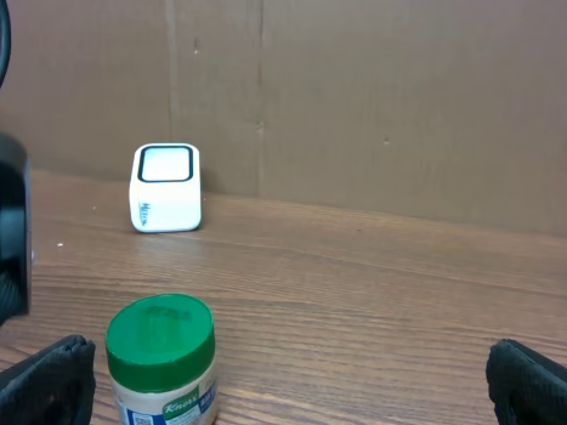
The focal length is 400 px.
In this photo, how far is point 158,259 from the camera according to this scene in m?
0.48

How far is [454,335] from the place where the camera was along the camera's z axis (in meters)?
0.37

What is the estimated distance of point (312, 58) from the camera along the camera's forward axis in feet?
1.83

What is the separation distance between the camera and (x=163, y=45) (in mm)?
600

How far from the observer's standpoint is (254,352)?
1.136 ft

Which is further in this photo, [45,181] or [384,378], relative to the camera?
[45,181]

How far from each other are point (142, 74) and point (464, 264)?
1.806ft

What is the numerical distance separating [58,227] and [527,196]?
0.66 m

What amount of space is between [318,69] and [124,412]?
48.1cm

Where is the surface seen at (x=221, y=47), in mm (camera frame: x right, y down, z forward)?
(-90, -242, 582)

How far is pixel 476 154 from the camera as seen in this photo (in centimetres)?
55.8

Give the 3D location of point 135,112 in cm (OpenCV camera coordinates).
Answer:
(-24.2, -16.4, 65.5)

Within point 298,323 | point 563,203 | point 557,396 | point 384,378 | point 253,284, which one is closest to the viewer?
point 557,396

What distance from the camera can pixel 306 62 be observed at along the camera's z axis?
56.2 cm

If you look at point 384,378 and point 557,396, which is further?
point 384,378

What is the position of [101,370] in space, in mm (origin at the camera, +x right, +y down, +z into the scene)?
(-147, 128, 323)

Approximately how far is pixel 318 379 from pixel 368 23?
0.45 m

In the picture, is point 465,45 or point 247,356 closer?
point 247,356

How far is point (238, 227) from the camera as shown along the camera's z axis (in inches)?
22.07

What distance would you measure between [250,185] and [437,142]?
30.0 centimetres

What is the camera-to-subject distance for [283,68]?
1.881 ft

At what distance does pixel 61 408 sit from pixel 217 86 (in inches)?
22.61

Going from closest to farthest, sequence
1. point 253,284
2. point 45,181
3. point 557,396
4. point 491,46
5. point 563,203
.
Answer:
1. point 557,396
2. point 253,284
3. point 491,46
4. point 563,203
5. point 45,181
